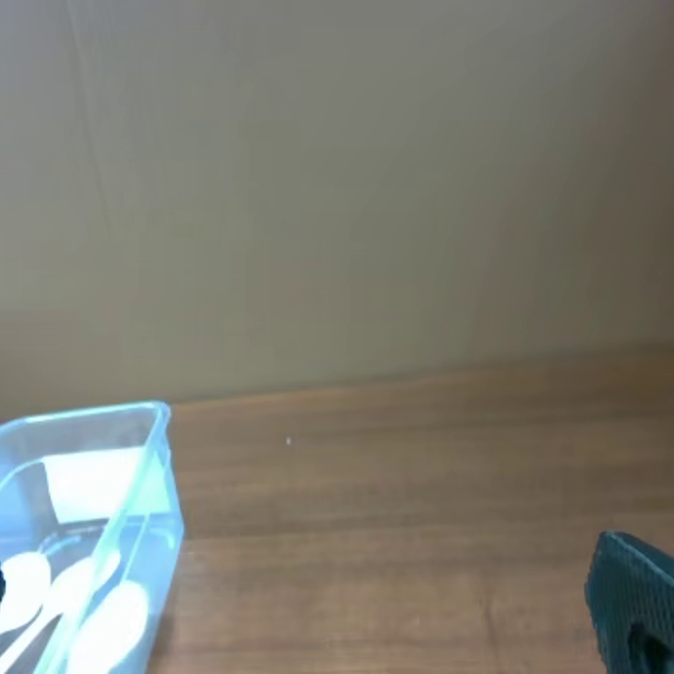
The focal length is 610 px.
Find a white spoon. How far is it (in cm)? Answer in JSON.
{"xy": [27, 568], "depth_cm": 41.2}
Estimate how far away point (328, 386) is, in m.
0.647
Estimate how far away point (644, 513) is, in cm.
38.9
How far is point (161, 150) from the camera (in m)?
0.571
